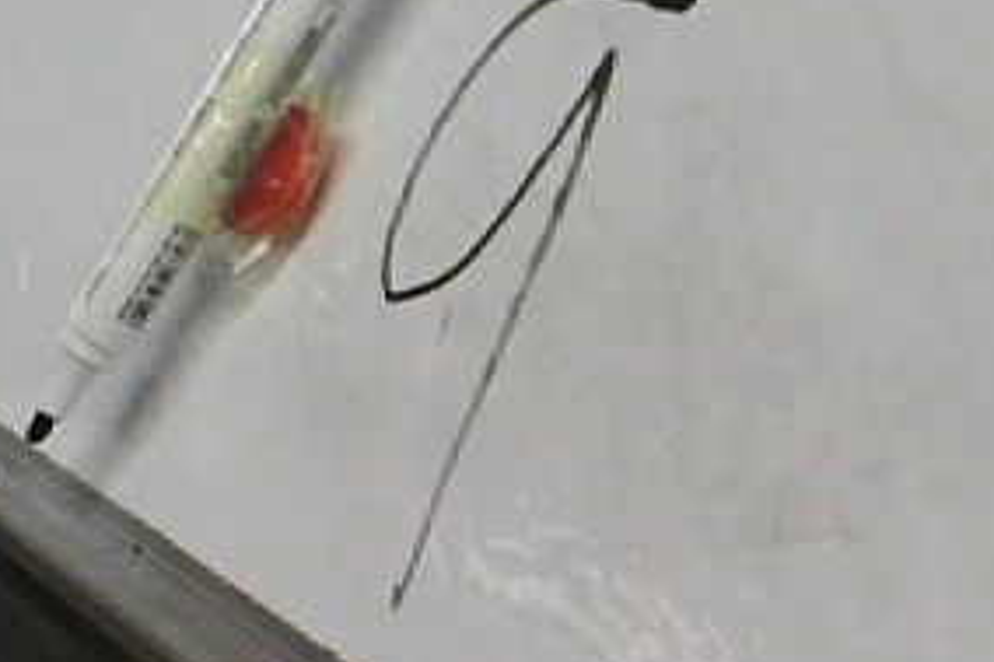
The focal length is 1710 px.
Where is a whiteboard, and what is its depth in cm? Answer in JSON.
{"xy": [915, 558], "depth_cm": 24.6}
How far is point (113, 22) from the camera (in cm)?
41.8
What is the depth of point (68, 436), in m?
0.389
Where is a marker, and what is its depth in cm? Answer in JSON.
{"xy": [246, 131], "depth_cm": 35.0}
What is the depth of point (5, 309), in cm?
41.8
